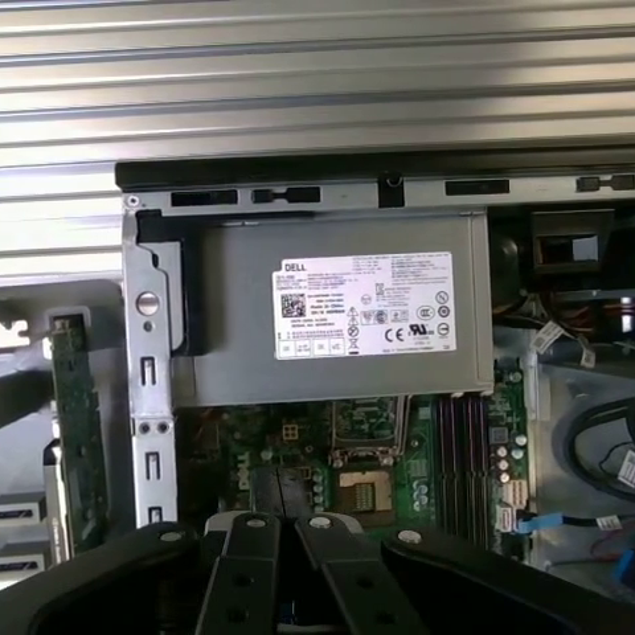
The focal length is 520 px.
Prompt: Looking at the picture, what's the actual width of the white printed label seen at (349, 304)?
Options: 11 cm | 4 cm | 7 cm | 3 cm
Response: 4 cm

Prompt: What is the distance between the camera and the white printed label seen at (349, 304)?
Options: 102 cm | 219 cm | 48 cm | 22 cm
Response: 22 cm

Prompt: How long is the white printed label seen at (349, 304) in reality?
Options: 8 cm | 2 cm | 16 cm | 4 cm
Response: 8 cm

